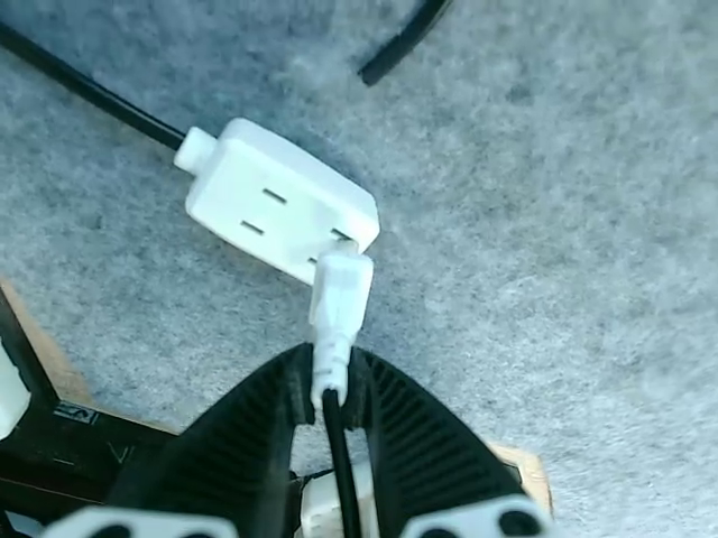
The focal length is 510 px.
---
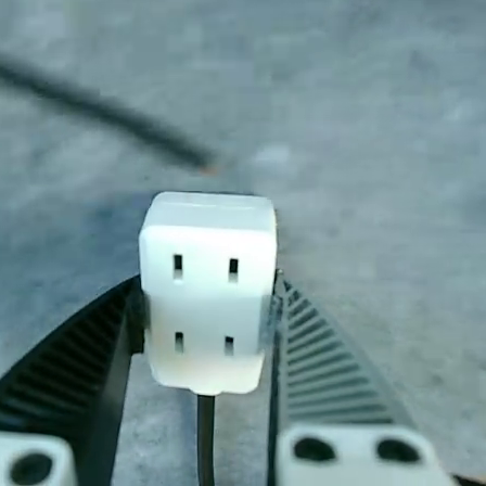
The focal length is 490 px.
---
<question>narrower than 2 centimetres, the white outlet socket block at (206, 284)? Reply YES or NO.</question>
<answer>NO</answer>
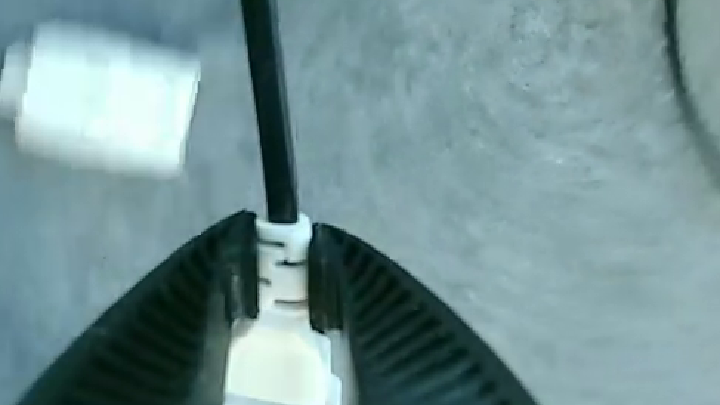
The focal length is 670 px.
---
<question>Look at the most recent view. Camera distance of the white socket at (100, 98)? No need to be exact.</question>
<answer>23 centimetres</answer>
